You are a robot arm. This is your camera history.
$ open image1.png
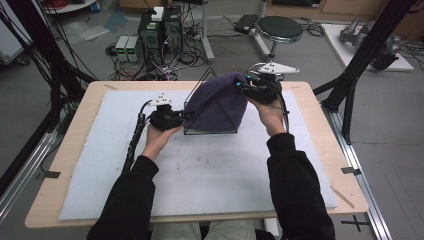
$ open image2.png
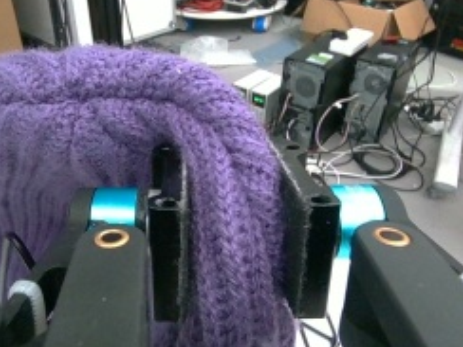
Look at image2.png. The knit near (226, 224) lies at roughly 0.09 metres from the camera.
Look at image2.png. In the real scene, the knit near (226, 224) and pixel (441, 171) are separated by 1.57 metres, point to point.
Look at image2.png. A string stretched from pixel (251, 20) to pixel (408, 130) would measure 1.43 metres.
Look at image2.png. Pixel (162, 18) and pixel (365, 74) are 1.34 metres apart.
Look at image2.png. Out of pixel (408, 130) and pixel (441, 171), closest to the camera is pixel (441, 171).
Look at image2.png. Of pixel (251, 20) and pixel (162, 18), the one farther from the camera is pixel (251, 20).
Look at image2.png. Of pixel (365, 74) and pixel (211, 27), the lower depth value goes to pixel (365, 74).
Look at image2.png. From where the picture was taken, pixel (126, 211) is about 0.08 metres away.
